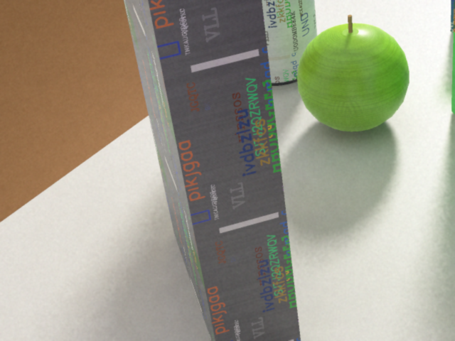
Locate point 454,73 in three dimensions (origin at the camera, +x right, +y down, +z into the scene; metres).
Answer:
(0.128, -0.055, 0.513)

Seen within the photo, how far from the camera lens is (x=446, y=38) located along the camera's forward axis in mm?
599

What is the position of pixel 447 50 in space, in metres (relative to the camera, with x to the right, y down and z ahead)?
(0.142, -0.078, 0.587)

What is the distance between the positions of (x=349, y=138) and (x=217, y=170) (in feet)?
0.66

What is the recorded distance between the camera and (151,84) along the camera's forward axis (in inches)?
14.36

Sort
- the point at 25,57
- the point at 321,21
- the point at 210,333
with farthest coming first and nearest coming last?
the point at 25,57 > the point at 321,21 > the point at 210,333

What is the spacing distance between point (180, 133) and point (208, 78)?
2.4 centimetres

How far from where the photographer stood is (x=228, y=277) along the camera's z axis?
371 millimetres

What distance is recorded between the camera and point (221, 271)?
14.48 inches

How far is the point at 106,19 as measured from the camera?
2.33 metres

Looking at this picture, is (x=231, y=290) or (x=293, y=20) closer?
(x=231, y=290)

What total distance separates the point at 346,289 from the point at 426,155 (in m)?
0.11

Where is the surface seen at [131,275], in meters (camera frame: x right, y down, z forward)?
(-0.048, 0.053, 0.456)

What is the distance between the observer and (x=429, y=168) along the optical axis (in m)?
0.49

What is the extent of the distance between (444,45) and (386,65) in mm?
115

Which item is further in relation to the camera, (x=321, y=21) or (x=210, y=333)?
(x=321, y=21)

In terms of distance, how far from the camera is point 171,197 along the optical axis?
0.42 metres

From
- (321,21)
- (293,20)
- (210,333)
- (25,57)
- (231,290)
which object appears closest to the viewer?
(231,290)

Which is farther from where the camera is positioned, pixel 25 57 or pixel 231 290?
pixel 25 57

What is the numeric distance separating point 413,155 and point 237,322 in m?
0.17

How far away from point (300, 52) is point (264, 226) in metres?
0.23

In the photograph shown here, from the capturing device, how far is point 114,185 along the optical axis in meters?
0.52

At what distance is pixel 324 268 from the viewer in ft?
1.45
